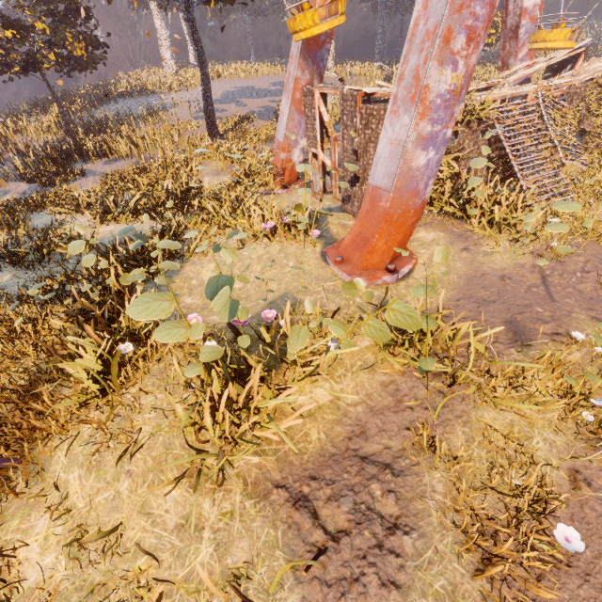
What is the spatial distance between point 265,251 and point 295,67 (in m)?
8.22

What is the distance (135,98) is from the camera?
108 feet

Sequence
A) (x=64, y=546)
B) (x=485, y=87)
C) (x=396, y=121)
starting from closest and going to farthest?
(x=64, y=546)
(x=396, y=121)
(x=485, y=87)

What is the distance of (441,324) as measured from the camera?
5.68 meters

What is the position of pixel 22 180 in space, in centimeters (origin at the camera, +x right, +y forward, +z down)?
(-1714, 1850, -743)

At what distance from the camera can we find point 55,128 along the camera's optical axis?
25031mm

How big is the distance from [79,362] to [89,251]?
7.29 m

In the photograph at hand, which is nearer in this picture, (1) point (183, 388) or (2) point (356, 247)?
(1) point (183, 388)

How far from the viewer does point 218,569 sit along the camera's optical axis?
376cm

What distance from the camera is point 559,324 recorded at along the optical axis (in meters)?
6.18

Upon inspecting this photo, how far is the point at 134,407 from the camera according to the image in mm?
4926

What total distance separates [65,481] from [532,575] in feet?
21.0

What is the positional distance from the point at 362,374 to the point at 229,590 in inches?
145

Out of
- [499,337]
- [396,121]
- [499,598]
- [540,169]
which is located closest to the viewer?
[499,598]

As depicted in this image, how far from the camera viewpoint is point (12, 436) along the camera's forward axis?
5188 millimetres

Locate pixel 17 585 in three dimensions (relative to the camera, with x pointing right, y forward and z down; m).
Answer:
(-3.75, 3.98, 3.76)

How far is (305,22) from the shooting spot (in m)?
8.23

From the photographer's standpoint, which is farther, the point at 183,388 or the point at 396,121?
the point at 396,121

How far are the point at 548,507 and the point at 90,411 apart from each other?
6955mm

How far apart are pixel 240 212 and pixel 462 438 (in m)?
9.59

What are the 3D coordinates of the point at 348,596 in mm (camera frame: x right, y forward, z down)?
(513, 3248, 3192)

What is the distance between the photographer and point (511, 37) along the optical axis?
15203 millimetres
